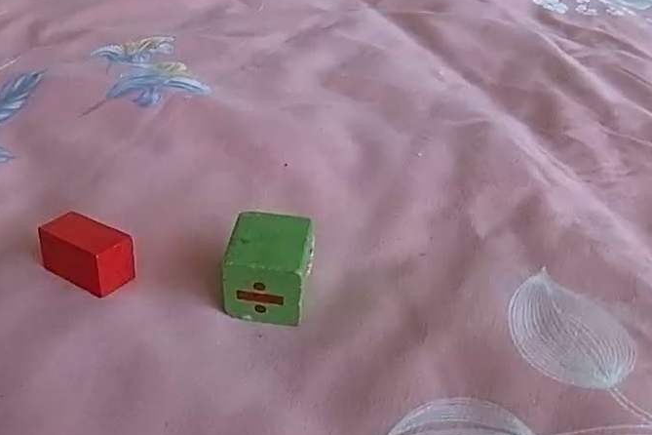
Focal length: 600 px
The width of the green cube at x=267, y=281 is 3.2cm.
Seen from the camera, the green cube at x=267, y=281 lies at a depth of 21.2cm.
